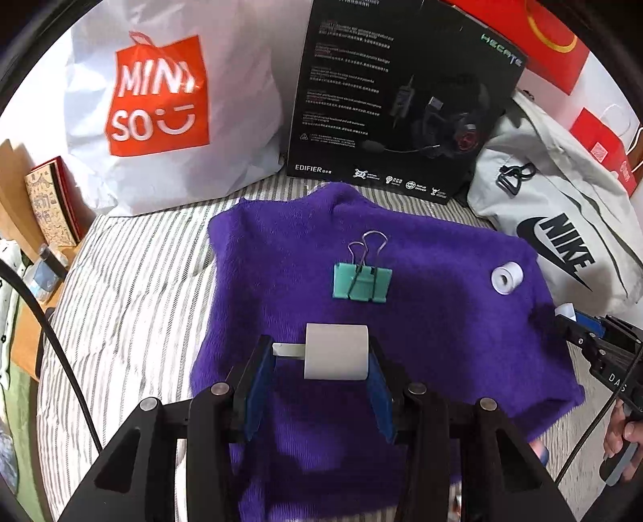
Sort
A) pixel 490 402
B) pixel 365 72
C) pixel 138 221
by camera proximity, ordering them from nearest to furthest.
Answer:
pixel 490 402, pixel 365 72, pixel 138 221

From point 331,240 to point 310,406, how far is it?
125 mm

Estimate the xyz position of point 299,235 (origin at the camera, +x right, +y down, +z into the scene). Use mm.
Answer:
(-14, -33, 188)

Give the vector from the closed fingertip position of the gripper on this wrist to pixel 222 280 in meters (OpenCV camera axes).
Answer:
(-0.059, -0.033, 0.015)

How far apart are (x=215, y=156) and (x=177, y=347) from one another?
14.8cm

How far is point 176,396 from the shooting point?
0.441ft

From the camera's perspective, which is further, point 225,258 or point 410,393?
point 225,258

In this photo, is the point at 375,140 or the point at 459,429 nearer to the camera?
the point at 459,429

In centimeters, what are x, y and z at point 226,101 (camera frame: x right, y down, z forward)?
(-6.1, -11.8, 12.6)

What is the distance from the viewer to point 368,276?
17.8cm

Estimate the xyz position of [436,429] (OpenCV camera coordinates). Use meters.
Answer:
(0.035, 0.044, 0.056)

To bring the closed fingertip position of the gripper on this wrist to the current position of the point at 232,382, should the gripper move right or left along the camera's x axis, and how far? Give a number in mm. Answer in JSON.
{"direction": "left", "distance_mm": 32}

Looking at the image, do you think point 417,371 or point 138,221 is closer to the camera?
point 417,371

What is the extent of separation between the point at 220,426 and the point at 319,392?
3.80 inches

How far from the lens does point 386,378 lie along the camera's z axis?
85mm

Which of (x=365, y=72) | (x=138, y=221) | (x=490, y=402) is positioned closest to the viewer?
(x=490, y=402)

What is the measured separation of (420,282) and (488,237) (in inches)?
4.11

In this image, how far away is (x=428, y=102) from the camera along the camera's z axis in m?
0.171

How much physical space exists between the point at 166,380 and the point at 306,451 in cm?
10.6

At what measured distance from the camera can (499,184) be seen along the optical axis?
0.226 m

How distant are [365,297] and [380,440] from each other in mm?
106

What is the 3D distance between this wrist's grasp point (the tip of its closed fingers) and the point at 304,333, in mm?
37

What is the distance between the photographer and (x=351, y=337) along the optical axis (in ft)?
0.349

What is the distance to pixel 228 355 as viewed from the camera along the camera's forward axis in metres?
0.126

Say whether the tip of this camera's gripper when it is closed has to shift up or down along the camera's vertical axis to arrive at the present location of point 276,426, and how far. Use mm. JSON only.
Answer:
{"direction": "down", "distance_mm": 57}

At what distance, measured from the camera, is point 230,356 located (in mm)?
127

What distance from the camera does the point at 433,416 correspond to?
0.062m
